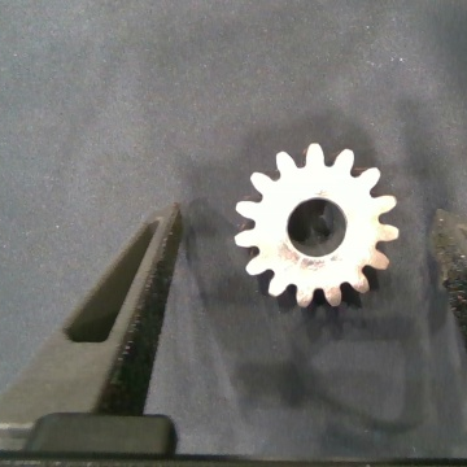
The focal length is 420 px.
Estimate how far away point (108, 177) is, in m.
0.131
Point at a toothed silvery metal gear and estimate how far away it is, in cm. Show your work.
Position in the image: (306, 266)
Edges: (312, 144), (318, 288)
Apparent size = √((318 − 312)² + (288 − 144)²) = 144 px
Actual size ≈ 3.8 cm
Depth = focal length × actual size ÷ apparent size = 420 × 3.8 ÷ 144 = 11.1 cm
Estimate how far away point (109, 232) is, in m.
0.134
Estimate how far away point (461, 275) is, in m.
0.102
